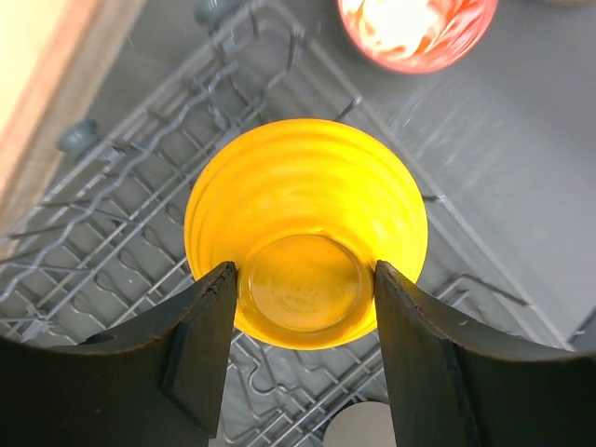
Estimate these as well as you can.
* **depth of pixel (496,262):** 34.4 cm.
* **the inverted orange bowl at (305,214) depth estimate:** 14.1 cm.
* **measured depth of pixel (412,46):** 29.7 cm.
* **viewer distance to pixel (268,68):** 31.1 cm.
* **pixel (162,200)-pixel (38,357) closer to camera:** Pixel (38,357).
